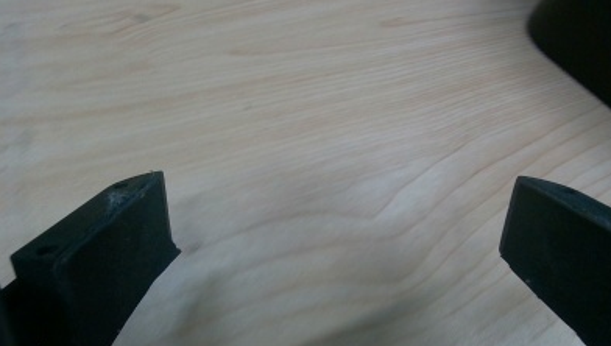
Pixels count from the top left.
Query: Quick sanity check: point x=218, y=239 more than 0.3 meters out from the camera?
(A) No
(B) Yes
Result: A
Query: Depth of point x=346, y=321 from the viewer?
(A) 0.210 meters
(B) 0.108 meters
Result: B
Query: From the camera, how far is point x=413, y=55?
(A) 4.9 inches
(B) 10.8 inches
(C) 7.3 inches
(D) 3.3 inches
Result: C
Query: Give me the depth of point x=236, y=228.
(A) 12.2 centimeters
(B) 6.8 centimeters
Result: A
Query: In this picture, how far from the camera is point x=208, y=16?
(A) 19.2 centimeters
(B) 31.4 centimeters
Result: A
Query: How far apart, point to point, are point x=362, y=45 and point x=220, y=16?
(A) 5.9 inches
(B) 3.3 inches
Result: B
